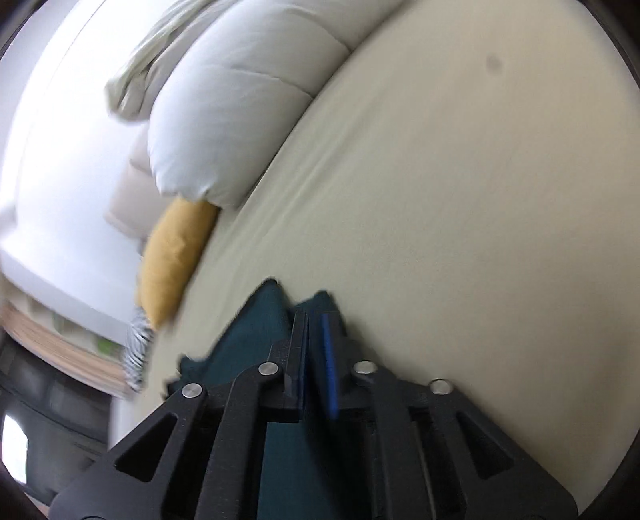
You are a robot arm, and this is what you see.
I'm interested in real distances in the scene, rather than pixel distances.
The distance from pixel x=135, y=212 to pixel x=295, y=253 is 192.8 cm.
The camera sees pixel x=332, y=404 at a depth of 6.8 cm.
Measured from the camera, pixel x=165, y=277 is 46.4 cm away.
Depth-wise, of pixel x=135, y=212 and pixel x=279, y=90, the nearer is pixel x=279, y=90.
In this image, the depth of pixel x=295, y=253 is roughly 17.1 cm.
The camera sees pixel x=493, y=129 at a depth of 7.7 cm.
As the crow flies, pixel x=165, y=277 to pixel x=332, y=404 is 51.0 cm.
